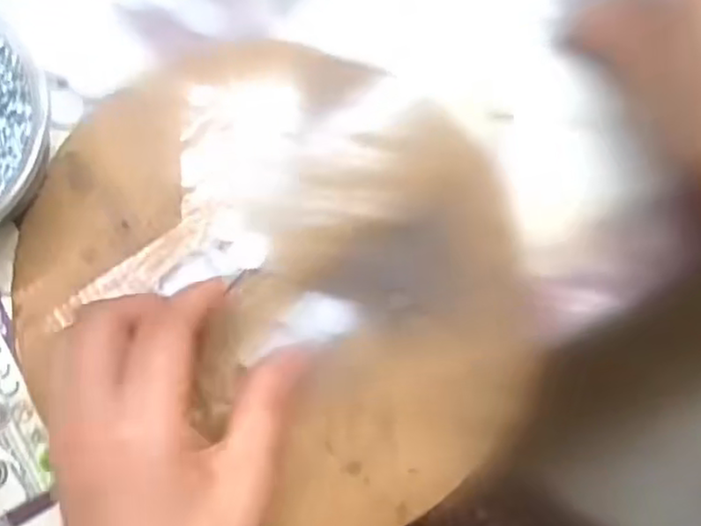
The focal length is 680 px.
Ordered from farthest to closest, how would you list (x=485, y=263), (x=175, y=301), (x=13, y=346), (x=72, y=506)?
(x=485, y=263), (x=13, y=346), (x=175, y=301), (x=72, y=506)

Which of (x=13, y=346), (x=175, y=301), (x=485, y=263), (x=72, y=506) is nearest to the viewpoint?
(x=72, y=506)

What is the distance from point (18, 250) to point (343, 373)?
0.15 meters

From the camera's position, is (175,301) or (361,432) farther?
(361,432)

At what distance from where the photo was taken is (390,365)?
0.30 meters

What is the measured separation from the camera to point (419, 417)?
0.30 meters

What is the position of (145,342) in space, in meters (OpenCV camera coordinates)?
(-0.073, 0.028, 0.232)

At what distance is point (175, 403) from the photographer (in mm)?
222

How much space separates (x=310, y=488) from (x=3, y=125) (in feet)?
0.64

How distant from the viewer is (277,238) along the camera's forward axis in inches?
12.07

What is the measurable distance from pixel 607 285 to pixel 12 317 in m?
0.27

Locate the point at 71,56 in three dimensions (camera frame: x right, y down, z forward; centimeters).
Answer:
(-12.8, -9.4, 30.3)

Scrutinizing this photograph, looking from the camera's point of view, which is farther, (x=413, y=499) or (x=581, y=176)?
(x=581, y=176)

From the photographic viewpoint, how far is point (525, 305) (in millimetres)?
311

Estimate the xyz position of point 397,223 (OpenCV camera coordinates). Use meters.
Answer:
(0.020, -0.017, 0.314)

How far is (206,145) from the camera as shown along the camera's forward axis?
12.12 inches

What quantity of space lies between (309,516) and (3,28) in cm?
23.5

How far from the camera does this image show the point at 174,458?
0.22 m

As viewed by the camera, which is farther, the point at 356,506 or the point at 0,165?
the point at 356,506

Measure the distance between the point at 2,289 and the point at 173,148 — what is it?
0.326 ft

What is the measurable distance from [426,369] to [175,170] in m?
0.14

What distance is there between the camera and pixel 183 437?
221 mm

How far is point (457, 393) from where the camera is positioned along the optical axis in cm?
30.5
